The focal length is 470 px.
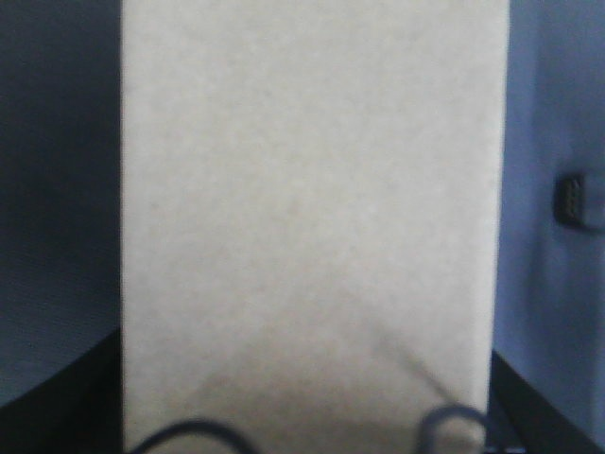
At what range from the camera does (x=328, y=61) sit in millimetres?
70

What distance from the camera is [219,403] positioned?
2.74 inches

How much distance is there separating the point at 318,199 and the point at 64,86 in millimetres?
189

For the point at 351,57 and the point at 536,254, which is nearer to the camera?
the point at 351,57

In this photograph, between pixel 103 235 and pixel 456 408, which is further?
pixel 103 235

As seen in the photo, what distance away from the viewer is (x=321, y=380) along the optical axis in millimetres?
70

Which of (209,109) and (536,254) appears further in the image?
(536,254)

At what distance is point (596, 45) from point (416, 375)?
0.296 metres

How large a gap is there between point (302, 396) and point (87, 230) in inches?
7.13

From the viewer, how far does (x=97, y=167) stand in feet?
0.731

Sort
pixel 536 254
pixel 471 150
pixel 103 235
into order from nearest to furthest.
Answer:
1. pixel 471 150
2. pixel 103 235
3. pixel 536 254

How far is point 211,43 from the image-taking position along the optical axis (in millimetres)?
70

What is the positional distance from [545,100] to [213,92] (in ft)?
0.818

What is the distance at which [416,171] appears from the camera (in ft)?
0.227

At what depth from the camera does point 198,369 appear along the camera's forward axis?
2.76 inches

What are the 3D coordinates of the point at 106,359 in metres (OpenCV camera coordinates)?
(-0.031, 0.026, 0.079)

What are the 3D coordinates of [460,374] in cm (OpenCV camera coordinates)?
(2.5, 2.5, 6.9)

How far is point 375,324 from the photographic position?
0.228 feet

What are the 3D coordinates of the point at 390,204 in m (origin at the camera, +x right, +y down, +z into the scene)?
(0.015, 0.000, 0.070)

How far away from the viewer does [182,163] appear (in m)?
0.071

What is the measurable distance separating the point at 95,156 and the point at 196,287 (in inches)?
6.86

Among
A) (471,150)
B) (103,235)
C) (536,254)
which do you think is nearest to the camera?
(471,150)

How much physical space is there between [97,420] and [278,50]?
65mm
